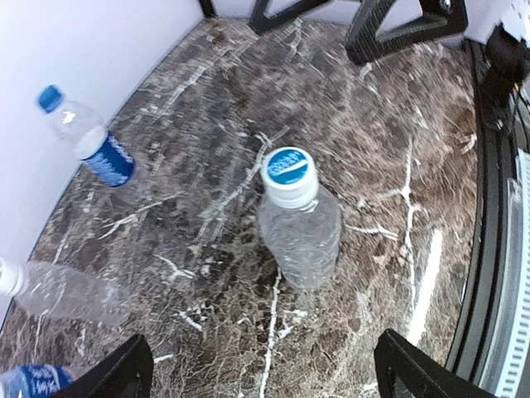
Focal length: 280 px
If a laser dot intended for the white cap @ 290,176 fell on the unlabelled bottle @ 50,290, would the dot be off to the right or left of where it should be?
left

Pushing the unlabelled bottle @ 50,290 from its right side in the image, would it travel toward the edge or the middle of the photo?
the edge

Using screen coordinates where y increases downward, is the dy needed to move a cursor from the unlabelled bottle @ 50,290 to the white cap @ 290,176 positive or negative?
negative

